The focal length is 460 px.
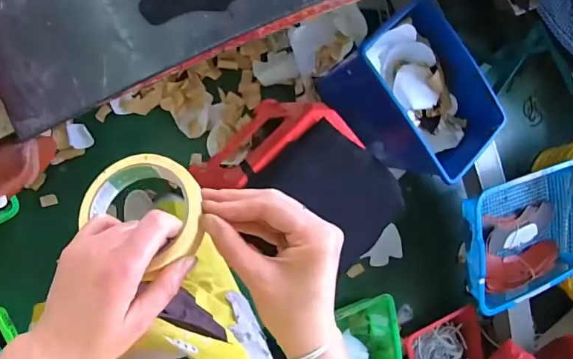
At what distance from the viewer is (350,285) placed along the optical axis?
5.079ft

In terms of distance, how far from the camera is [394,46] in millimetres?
1107

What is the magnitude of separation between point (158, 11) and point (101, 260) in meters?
0.42

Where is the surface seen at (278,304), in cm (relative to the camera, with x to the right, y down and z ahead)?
(-0.3, 8.2, 29.9)

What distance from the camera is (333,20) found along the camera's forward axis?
141.0 cm

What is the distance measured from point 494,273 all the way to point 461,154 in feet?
1.43

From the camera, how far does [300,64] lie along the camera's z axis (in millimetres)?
1415

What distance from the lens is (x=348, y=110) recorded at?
4.499 feet

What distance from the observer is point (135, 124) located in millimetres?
1294

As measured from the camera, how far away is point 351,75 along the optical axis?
115.8cm

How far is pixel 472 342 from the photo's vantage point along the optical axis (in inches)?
61.14

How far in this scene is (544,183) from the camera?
1420mm

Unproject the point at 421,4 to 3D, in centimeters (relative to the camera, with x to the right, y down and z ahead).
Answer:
(37.1, -43.5, 109.1)

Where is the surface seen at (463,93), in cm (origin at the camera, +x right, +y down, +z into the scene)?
(49.6, -22.5, 117.2)
